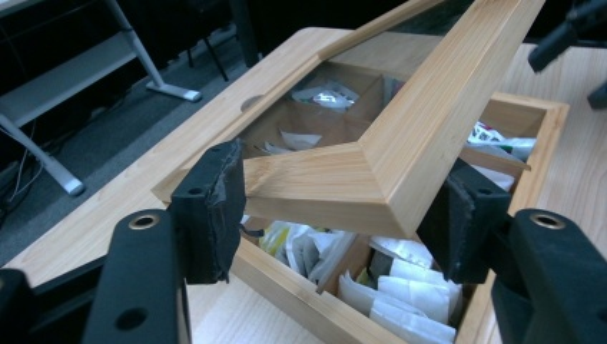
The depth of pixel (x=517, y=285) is 3 inches.
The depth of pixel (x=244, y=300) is 10 inches.
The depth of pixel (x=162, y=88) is 75 inches.
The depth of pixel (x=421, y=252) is 8 inches.
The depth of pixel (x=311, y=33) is 23 inches.
